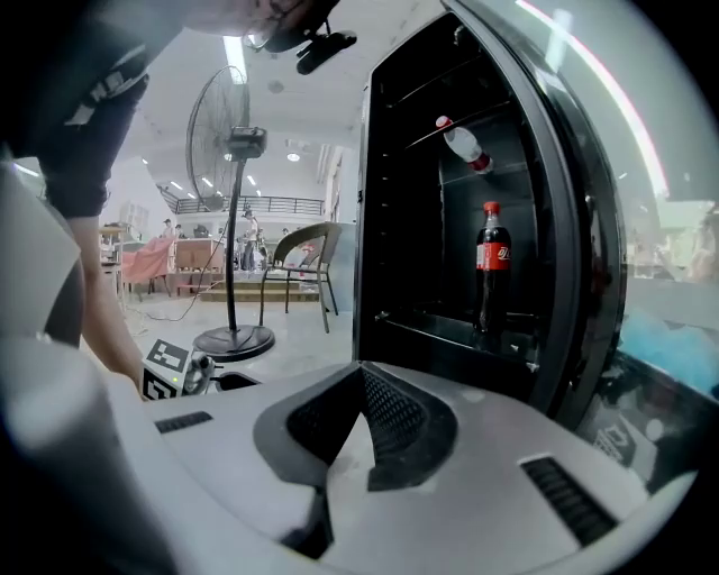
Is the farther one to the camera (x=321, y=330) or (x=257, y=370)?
(x=321, y=330)

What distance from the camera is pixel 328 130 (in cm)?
260.1

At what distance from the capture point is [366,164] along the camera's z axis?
358 millimetres

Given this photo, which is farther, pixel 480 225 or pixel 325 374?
pixel 480 225

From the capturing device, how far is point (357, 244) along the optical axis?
0.38 m

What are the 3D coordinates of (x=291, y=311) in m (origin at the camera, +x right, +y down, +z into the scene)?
(-0.642, 0.293, 1.492)

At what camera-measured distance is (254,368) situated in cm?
54.1

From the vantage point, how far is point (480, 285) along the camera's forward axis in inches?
11.07

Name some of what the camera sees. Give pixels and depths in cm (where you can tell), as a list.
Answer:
- clear bottle [463,143]
- cola bottle [492,264]: 25.3 cm

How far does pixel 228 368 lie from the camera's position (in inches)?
20.00

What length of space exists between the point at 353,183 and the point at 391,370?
3.26 meters

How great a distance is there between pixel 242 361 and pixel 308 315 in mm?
831

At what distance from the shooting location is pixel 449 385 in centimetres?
7.5

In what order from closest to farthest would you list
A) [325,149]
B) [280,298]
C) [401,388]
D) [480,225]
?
[401,388], [480,225], [280,298], [325,149]

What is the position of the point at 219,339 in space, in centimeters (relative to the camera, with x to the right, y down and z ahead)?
(-68.4, 28.9, 65.7)

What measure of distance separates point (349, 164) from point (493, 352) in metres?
3.75

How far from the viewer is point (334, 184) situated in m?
4.90

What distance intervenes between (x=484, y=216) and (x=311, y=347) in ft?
2.88
